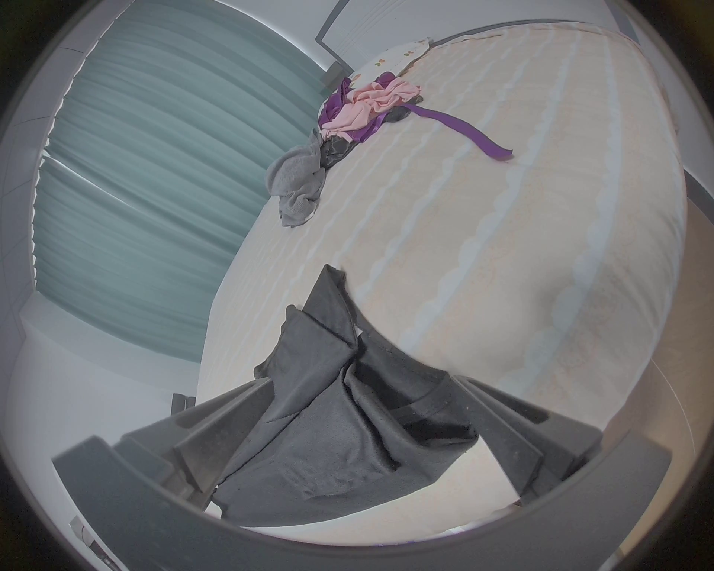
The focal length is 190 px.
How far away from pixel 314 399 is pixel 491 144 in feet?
1.061

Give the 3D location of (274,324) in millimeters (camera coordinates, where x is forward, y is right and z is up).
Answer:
(324, -147, -68)

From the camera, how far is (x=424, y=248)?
16.7 centimetres

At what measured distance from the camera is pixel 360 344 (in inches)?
6.72

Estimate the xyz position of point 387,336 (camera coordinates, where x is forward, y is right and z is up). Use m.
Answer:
(0.160, 0.026, -0.043)

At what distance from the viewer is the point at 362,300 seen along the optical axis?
197 millimetres

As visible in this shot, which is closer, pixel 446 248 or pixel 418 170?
pixel 446 248

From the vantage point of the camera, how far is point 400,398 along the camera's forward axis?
12.1cm

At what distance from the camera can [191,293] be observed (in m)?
1.563

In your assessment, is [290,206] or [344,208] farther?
[290,206]

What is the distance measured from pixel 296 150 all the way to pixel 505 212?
48.0 cm

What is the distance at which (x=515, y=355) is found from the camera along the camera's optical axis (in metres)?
0.089

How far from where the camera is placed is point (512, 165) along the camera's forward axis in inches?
4.98

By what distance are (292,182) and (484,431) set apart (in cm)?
47.8

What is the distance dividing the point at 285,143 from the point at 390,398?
175.6 centimetres

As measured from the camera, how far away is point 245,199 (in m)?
1.360

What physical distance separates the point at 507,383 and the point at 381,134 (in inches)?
17.67

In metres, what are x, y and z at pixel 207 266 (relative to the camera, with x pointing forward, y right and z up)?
(1.507, -1.378, 0.180)

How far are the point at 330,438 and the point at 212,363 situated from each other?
32.35 inches

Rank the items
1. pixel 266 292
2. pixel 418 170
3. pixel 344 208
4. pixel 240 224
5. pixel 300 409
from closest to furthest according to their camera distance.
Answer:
pixel 300 409 → pixel 418 170 → pixel 344 208 → pixel 266 292 → pixel 240 224

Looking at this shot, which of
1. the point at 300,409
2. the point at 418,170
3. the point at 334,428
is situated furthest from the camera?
the point at 418,170

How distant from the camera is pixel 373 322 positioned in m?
0.177

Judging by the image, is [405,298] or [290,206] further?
[290,206]
